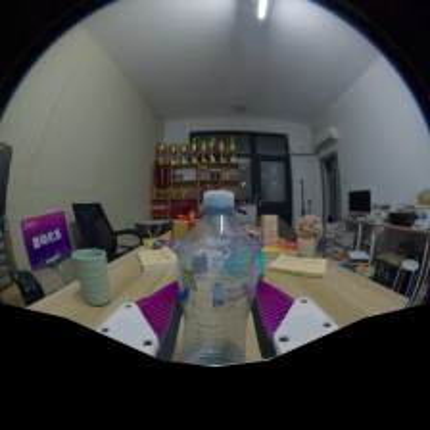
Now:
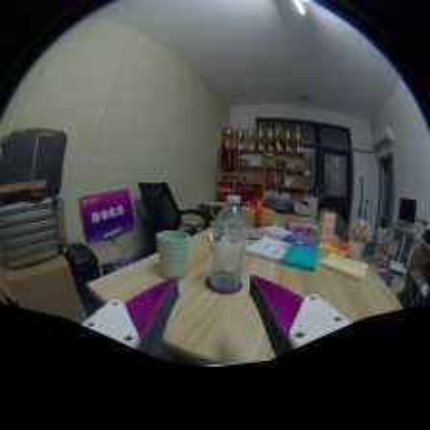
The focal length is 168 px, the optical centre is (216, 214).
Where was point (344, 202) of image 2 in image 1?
[284, 206]
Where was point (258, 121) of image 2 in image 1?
[192, 135]
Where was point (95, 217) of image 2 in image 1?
[35, 242]
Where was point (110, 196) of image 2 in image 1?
[47, 219]
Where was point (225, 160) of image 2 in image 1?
[158, 176]
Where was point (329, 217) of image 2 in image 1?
[270, 220]
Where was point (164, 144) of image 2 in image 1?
[97, 162]
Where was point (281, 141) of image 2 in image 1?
[215, 153]
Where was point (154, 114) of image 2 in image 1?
[90, 129]
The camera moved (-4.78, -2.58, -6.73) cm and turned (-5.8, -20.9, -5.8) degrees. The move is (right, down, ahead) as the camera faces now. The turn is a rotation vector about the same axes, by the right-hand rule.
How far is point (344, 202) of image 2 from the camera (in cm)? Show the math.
In image 1: (284, 206)
Lens distortion: too large to triangulate
Depth ~ 285.3 cm
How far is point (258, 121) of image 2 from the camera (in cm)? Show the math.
In image 1: (192, 135)
Lens distortion: too large to triangulate
Depth ~ 331.2 cm
